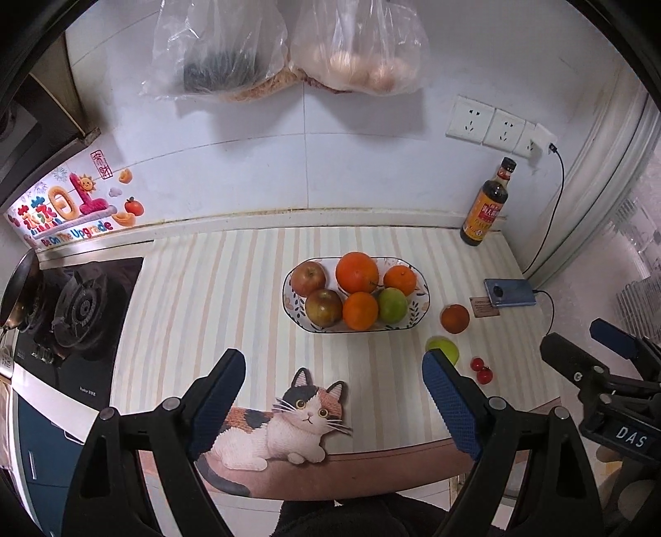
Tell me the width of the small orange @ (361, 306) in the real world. 59 mm.
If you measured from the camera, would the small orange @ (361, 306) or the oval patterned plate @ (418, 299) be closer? The small orange.
